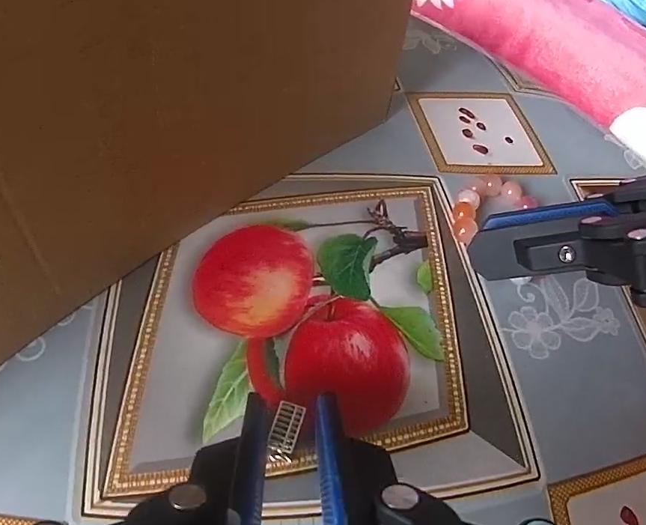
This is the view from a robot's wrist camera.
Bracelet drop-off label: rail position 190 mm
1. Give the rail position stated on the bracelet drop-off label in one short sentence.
The rail position for the bracelet drop-off is 190 mm.
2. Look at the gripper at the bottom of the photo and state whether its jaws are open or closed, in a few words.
Slightly open
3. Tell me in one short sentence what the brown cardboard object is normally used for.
It is normally used for packing, storing or shipping things.
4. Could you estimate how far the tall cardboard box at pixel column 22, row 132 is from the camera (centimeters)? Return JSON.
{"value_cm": 8.7}
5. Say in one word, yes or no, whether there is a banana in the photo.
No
